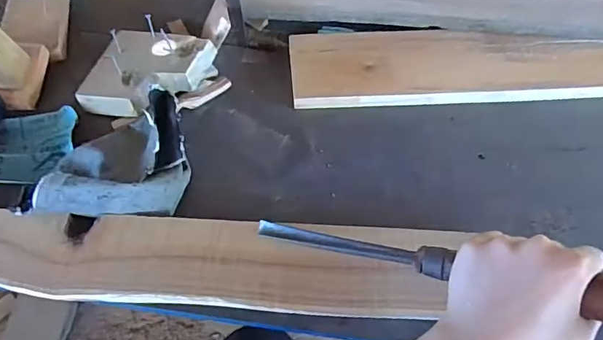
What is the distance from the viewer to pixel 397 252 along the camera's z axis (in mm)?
342

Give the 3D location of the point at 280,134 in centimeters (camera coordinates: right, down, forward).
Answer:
(-2.1, -3.6, 47.3)

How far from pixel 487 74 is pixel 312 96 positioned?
195 millimetres

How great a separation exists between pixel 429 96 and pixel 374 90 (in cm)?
5.7

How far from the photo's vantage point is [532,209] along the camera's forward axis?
418 mm

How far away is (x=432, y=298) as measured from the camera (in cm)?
34.3

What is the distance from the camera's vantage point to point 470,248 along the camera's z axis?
0.297 meters

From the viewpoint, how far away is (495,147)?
46.4 cm

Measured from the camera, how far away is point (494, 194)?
431mm

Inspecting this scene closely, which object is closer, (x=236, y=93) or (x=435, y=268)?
(x=435, y=268)

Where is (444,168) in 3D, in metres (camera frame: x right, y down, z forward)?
(0.139, -0.001, 0.451)

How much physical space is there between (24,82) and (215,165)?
222 mm

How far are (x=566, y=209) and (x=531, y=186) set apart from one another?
3.6 cm

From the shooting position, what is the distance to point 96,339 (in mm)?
1095

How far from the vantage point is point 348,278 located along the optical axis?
1.205 feet

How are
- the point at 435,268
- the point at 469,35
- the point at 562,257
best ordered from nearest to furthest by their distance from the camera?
the point at 562,257 → the point at 435,268 → the point at 469,35

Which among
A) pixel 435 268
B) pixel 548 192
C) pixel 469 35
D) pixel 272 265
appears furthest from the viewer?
pixel 469 35

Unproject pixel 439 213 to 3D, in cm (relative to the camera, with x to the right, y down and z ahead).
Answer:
(12.5, 3.9, 42.0)

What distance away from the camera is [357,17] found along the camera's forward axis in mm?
544

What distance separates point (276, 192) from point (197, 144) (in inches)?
3.84

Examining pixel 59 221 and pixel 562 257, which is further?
pixel 59 221

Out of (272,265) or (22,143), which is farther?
(22,143)

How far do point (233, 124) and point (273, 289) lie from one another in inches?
7.63
